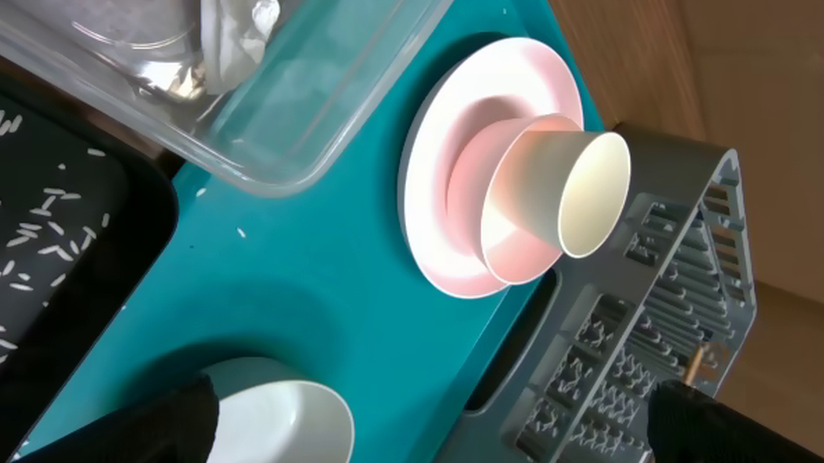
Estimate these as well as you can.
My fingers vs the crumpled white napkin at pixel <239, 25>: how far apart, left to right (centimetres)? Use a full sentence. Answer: Lining my fingers up with the crumpled white napkin at pixel <239, 25> takes a sideways move of 7.3 centimetres to the left.
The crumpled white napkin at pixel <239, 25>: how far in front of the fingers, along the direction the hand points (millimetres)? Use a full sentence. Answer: Measured along the approach axis, the fingertips are short of the crumpled white napkin at pixel <239, 25> by 117 millimetres.
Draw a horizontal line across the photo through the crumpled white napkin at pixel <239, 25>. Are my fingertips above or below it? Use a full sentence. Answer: The fingertips appear below the crumpled white napkin at pixel <239, 25> in the photo.
